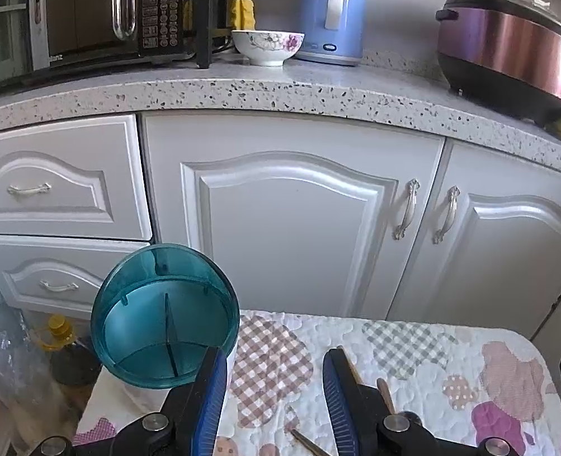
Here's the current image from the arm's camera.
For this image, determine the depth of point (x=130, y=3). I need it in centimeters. 42.4 centimeters.
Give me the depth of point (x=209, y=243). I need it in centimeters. Roughly 57.6 centimeters.
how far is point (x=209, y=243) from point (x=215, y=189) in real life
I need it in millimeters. Straight line: 104 millimeters.
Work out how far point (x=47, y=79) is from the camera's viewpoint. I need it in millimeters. I'd say 513 millimeters.
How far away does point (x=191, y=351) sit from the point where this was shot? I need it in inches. 9.9 inches from the camera.
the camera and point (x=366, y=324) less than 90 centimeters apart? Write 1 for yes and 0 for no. 1
